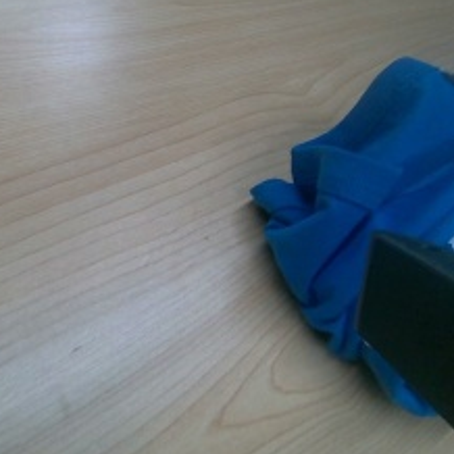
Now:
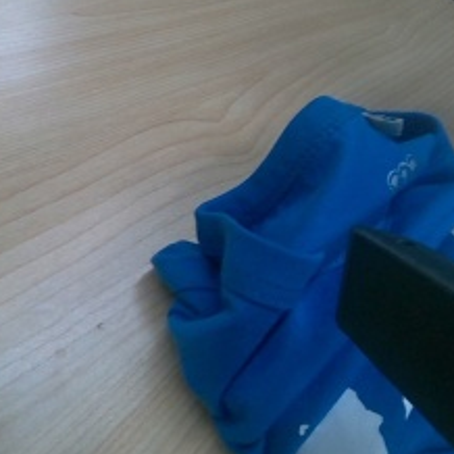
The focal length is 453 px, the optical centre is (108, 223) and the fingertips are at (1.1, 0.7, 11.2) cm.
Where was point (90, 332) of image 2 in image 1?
[200, 241]
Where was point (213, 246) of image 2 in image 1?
[306, 176]
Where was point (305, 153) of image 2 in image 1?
[389, 99]
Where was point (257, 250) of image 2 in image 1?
[349, 162]
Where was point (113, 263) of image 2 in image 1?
[218, 193]
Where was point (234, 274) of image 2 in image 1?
[329, 181]
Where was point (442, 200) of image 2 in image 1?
out of view
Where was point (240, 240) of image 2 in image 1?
[334, 157]
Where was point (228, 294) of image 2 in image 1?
[323, 197]
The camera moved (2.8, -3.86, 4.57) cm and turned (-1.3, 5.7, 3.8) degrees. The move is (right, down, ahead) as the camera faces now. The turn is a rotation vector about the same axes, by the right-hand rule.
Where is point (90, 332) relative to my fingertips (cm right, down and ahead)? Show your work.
Match in image 1: (200, 241)
Lens distortion: small
With the camera's turn undone = (200, 241) rotated by (1.3, -5.7, -3.8) degrees = (154, 226)
Disparity in y = 226 − 332 = -106 px
Pixels from centre = 226 − 223 = 3 px
Depth = (focal length × move down − pixels from centre × move ahead) ÷ disparity = (453 × (-3.86) − 3 × 4.57) ÷ (-106) = (-1748.58 − 13.71) ÷ (-106) = -1762.29 ÷ (-106) = 16.6 cm
Right of the camera = (x − centre x) × depth ÷ focal length = (90 − 108) × 16.6 ÷ 453 = -0.7 cm
Down from the camera = (y − centre y) × depth ÷ focal length = (332 − 223) × 16.6 ÷ 453 = 4.0 cm
Offset = (right, down, depth) − fingertips = (-0.7, 4.0, 16.6) − (1.1, 0.7, 11.2) = (-1.8, 3.3, 5.4) cm
Would the fingertips close on that exact spot? no
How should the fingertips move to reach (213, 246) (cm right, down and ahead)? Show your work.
Match in image 1: (306, 176)
Lens distortion: small
With the camera's turn undone = (306, 176) rotated by (1.3, -5.7, -3.8) degrees = (251, 156)
Disparity in y = 156 − 246 = -90 px
Pixels from centre = 156 − 223 = -67 px
Depth = (focal length × move down − pixels from centre × move ahead) ÷ disparity = (453 × (-3.86) − (-67) × 4.57) ÷ (-90) = (-1748.58 − (-306.19)) ÷ (-90) = -1442.39 ÷ (-90) = 16.0 cm
Right of the camera = (x − centre x) × depth ÷ focal length = (213 − 108) × 16.0 ÷ 453 = 3.7 cm
Down from the camera = (y − centre y) × depth ÷ focal length = (246 − 223) × 16.0 ÷ 453 = 0.8 cm
Offset = (right, down, depth) − fingertips = (3.7, 0.8, 16.0) − (1.1, 0.7, 11.2) = (2.6, 0.1, 4.8) cm
Would the fingertips close on that exact spot? no
